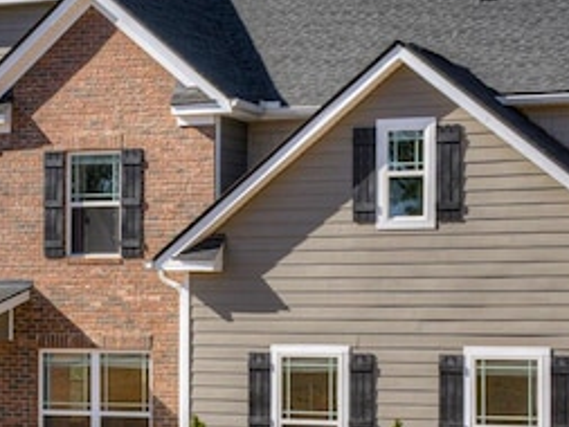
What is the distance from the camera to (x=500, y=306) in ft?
66.0

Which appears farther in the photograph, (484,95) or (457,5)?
(457,5)

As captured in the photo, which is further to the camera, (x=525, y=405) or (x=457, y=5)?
(x=457, y=5)

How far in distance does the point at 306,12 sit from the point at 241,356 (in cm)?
671

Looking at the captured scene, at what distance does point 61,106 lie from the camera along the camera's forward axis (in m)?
23.2

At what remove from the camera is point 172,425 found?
73.3ft

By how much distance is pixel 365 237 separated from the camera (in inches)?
817

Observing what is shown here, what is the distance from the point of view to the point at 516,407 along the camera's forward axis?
20054 mm

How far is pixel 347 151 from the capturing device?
68.5 feet

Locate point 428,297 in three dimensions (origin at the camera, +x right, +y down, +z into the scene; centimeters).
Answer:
(180, 106, 2045)

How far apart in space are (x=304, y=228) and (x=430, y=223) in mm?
1666

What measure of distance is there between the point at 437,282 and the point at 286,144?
8.54 feet

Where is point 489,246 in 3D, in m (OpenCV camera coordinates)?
(2.53, 0.41, 20.21)

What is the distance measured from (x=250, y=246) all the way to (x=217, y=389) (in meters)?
1.97

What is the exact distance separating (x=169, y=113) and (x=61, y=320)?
3355 millimetres

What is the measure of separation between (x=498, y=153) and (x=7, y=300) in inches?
282

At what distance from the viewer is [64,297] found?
910 inches

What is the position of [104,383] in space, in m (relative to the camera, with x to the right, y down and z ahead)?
(-2.56, 2.42, 22.96)

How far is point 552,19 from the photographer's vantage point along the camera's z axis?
77.5 ft

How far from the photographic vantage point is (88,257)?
23.1m
